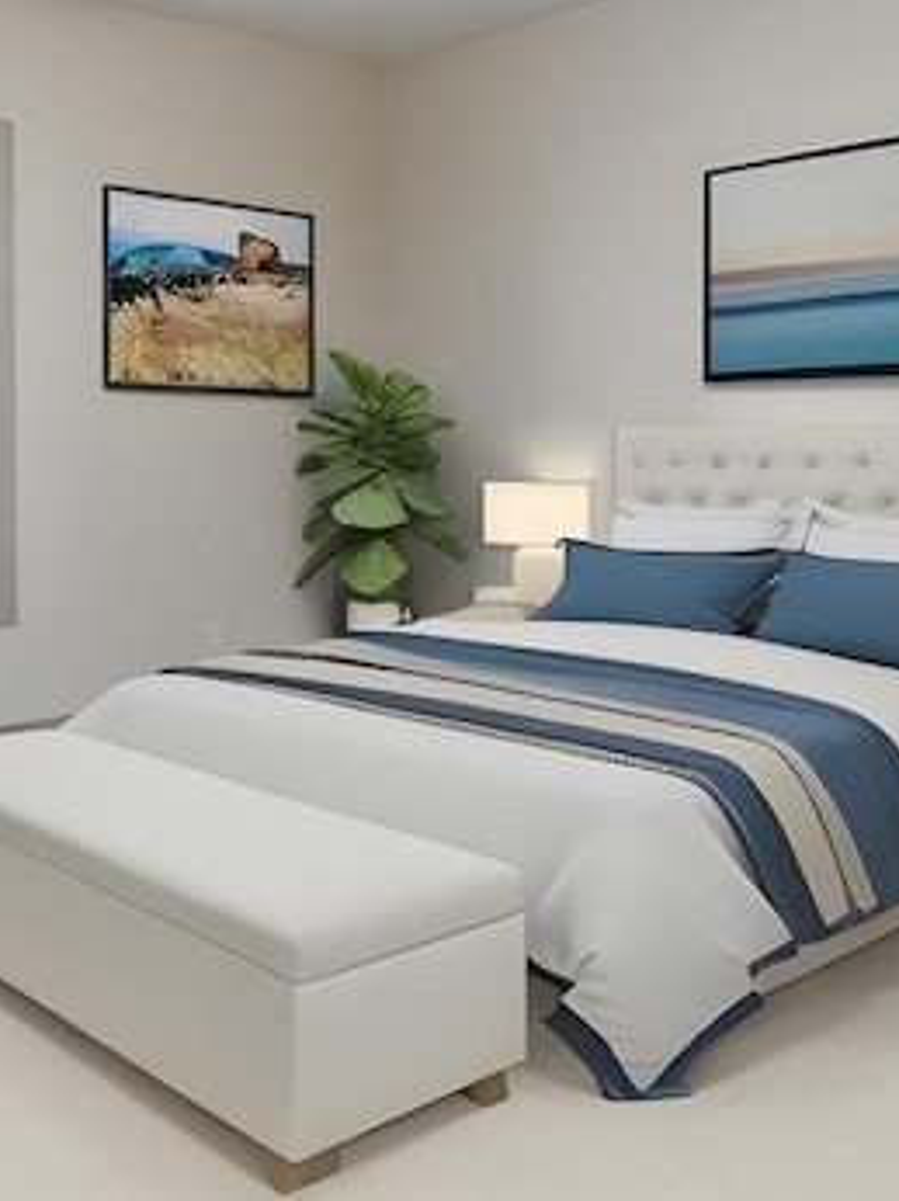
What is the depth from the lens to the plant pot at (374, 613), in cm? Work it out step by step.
Opposite edges: (345, 615), (412, 615)
Physical span across the line of sight ≈ 27.7 cm
Apparent span = 412 - 345 = 67 px
Focal length ≈ 1360 px
Depth = focal length * physical span / apparent span = 1360 * 27.7 / 67 = 562.3 cm
